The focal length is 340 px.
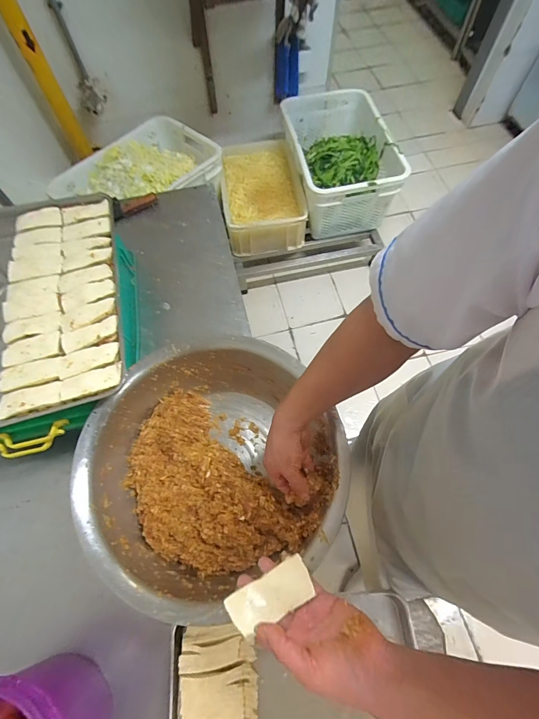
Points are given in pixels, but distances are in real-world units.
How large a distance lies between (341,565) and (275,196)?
1669 mm

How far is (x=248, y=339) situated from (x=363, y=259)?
1.337 metres

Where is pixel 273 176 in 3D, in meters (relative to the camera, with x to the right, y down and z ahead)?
(0.020, -0.928, 1.706)

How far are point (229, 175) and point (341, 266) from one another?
29.43 inches

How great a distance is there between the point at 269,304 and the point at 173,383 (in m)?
1.183

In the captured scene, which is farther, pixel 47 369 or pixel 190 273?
pixel 190 273

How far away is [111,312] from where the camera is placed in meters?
0.698

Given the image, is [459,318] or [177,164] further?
[177,164]

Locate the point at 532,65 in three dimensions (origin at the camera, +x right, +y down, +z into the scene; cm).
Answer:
(150.0, -168.1, 191.7)

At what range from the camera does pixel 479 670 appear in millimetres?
340

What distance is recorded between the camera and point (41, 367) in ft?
2.133

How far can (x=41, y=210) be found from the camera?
2.754ft

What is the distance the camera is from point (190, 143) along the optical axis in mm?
1629

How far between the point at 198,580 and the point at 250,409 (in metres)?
0.337

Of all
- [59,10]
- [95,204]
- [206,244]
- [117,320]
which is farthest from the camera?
[59,10]

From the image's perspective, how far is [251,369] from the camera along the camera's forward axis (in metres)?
0.730

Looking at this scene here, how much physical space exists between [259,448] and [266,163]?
1577mm

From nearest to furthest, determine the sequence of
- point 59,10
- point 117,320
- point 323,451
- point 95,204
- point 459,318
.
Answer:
point 459,318 < point 323,451 < point 117,320 < point 95,204 < point 59,10

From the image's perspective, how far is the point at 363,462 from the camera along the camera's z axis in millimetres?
956

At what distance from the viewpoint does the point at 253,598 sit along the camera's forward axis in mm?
418

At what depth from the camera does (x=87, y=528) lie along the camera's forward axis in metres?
0.542

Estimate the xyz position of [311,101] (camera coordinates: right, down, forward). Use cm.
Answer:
(21.1, -130.6, 169.9)

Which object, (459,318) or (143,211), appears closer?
(459,318)
